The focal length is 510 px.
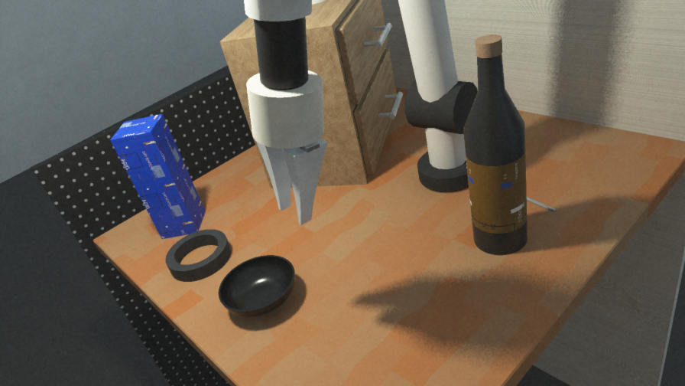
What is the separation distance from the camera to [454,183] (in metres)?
0.867

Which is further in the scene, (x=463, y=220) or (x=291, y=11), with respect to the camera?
(x=463, y=220)

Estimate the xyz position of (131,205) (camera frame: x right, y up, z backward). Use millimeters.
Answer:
(-491, -29, -1198)

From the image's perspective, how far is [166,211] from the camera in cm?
91.9

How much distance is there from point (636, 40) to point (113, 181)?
1064mm

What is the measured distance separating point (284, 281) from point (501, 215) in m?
0.328

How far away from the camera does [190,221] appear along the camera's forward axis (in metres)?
0.932

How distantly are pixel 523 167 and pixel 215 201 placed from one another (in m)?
0.609

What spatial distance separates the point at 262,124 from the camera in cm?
53.1

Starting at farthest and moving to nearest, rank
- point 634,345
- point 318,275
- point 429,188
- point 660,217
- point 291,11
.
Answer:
point 634,345 > point 660,217 > point 429,188 > point 318,275 > point 291,11

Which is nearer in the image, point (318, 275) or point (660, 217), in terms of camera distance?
point (318, 275)

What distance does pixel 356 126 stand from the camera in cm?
91.2

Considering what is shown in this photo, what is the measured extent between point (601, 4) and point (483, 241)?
0.453 metres

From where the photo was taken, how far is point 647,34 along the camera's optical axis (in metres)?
0.816

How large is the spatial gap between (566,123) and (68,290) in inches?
85.60

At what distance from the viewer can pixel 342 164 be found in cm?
94.6

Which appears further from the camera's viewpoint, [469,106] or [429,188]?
[429,188]

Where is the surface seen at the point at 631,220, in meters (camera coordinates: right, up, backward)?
(0.412, -0.040, -0.732)

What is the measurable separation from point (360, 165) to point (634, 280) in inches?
25.27

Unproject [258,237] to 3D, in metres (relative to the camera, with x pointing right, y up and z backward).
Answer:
(-0.145, -0.078, -0.892)

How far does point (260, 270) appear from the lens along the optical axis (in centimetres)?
79.2

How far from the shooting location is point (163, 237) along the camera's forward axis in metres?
0.950

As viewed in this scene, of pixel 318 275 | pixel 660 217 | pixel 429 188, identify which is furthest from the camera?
pixel 660 217
